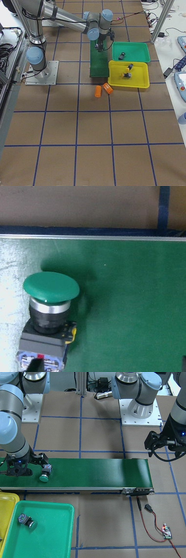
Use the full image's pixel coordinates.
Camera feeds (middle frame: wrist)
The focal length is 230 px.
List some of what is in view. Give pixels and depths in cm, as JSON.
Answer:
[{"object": "green button", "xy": [51, 309], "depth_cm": 15.7}]

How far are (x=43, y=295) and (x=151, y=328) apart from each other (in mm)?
91

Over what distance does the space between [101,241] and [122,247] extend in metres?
0.016

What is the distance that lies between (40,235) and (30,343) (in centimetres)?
8.0

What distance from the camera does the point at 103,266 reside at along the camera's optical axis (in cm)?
17.1

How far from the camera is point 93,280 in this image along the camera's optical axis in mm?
174

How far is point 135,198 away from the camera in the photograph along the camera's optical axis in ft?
0.719

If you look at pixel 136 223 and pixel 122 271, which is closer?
pixel 122 271

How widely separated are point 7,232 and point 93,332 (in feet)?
0.448

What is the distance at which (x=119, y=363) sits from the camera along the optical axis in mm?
194

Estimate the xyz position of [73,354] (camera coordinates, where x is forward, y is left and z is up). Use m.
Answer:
(0.194, 0.016, -0.065)

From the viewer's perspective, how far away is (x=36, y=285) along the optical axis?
0.520 ft

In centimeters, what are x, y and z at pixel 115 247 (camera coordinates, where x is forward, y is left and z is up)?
(16.6, -1.7, 2.3)

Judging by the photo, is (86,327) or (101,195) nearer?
(86,327)

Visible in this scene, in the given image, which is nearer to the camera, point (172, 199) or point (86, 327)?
point (86, 327)

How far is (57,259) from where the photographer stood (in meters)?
0.171

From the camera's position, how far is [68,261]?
17.1cm

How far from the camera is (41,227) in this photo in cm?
23.1
